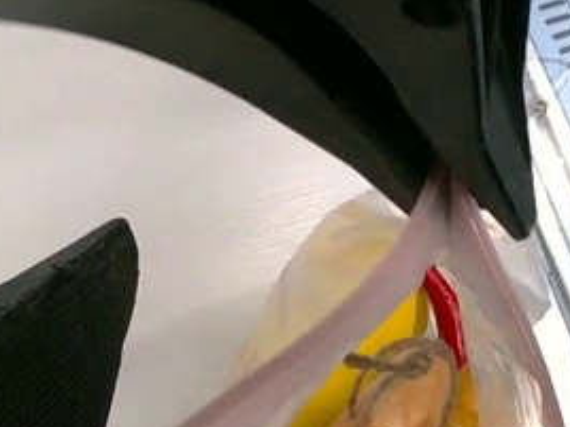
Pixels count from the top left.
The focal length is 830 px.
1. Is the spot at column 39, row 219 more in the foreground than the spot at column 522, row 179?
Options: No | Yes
No
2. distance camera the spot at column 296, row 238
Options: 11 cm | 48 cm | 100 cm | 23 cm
48 cm
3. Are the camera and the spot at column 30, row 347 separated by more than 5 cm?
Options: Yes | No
Yes
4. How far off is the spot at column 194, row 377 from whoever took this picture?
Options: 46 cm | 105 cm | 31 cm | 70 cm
46 cm
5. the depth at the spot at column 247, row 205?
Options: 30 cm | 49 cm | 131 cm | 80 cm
49 cm
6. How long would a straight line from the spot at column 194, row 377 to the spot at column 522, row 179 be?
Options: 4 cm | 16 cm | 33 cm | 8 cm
33 cm
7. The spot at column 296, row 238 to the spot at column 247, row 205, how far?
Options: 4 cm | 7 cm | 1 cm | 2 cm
4 cm
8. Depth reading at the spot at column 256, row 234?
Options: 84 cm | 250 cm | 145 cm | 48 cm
48 cm
